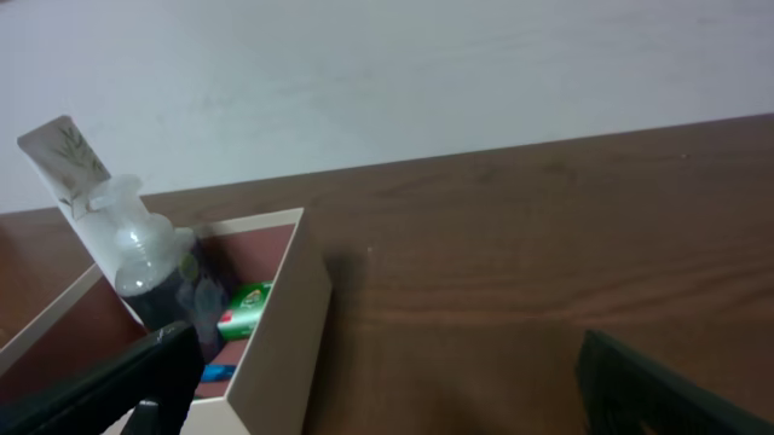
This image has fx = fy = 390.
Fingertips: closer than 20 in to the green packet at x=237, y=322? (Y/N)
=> Y
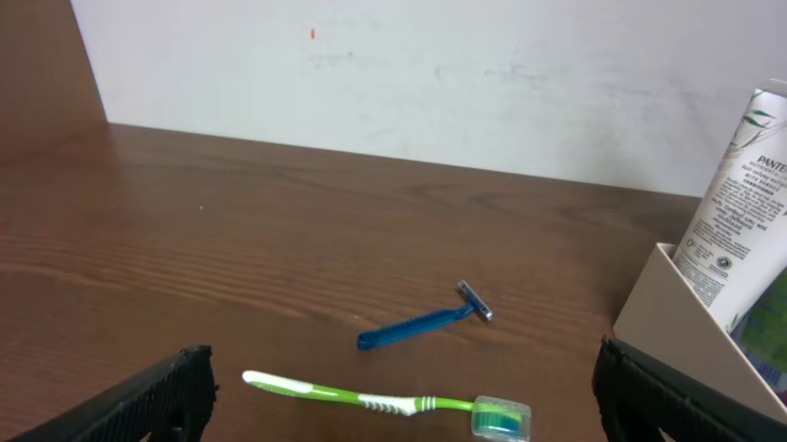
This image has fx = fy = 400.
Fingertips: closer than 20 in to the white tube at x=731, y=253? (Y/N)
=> Y
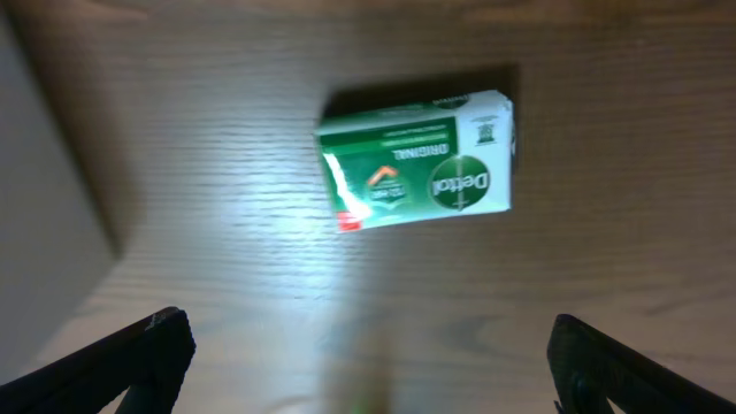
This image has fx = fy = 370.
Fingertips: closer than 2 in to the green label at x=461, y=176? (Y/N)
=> N
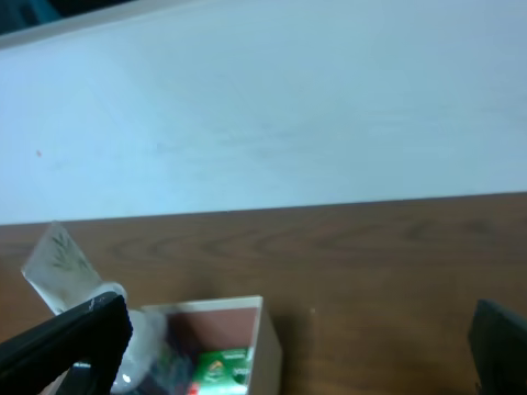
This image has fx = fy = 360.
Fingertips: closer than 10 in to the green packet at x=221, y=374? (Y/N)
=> N
